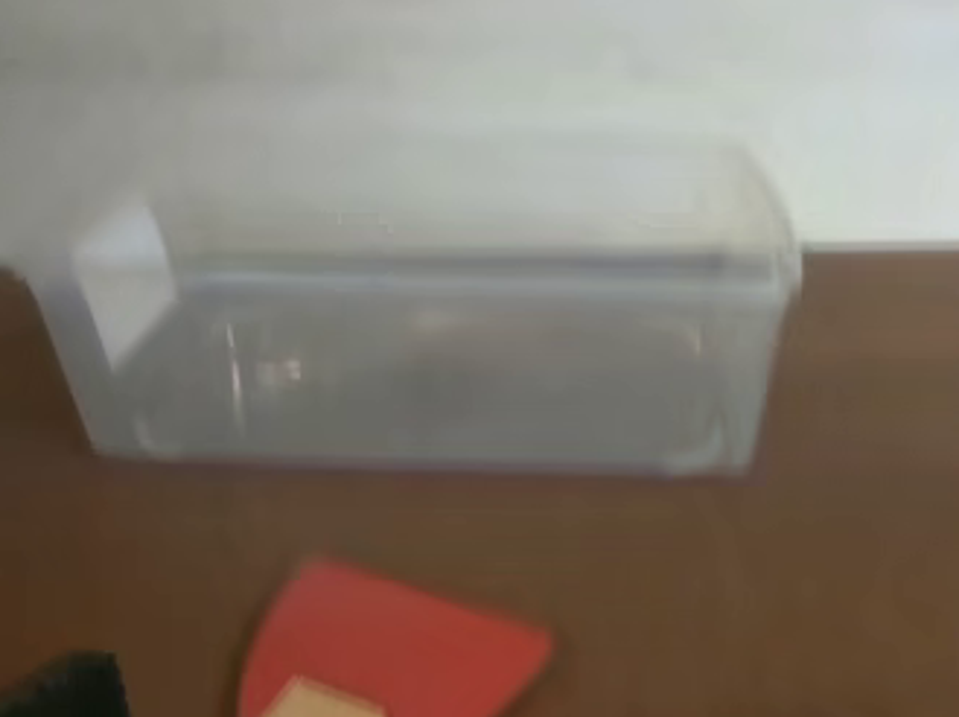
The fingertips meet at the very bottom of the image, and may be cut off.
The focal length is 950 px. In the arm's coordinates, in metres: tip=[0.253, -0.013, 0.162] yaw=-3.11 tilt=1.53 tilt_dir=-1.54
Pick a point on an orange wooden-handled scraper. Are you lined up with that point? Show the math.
Orange wooden-handled scraper: at (389, 668)
Spot straight below the gripper: below the picture
Error right in the picture ≈ -0.058 m
Error up in the picture ≈ 0.150 m
Picture right, in the arm's axes = (cos(yaw), sin(yaw)) = (cos(-3.11), sin(-3.11)) = (-1.000, -0.032)
Picture up, in the arm's axes = (-sin(yaw), cos(yaw)) = (0.032, -1.000)
Move = error right * picture right + error up * picture up = -0.058 * (-1.000, -0.032) + 0.150 * (0.032, -1.000) = (0.063, -0.148) m
Target = tip + move = (0.253, -0.013) + (0.063, -0.148) = (0.316, -0.161) m
Length of the move = sqrt(0.063^2 + (-0.148)^2) = 0.161 m
Lined up (within 0.02 m)? 0.161 >= 0.02, so no
